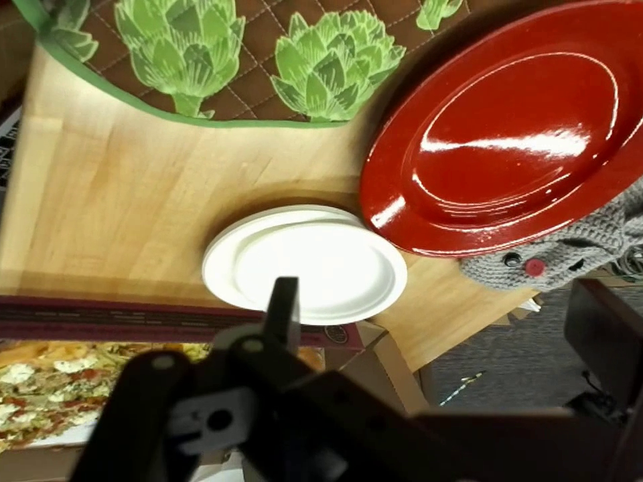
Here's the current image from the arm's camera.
Which is farther from the spot the photo was taken from, the spot at (392,459) or the spot at (472,391)? Reply in plain English. Looks like the spot at (472,391).
Which is farther from the spot the photo was taken from, the spot at (187,294) or the spot at (384,205)? Reply in plain English. Looks like the spot at (187,294).
Which is farther from the spot the photo was taken from, the spot at (384,231) or the spot at (504,292)? Reply in plain English. Looks like the spot at (504,292).
Tell me if the spot at (155,310) is beyond 70cm from the camera. Write 1 for yes and 0 for no. 0
Can you estimate how far the spot at (155,310) is from the spot at (392,459)? Reply in plain English. Roughly 44.1cm in a straight line.
I'm wondering how far the spot at (384,231) is from the spot at (187,294). Reply in plain English. It comes to 20.4cm.
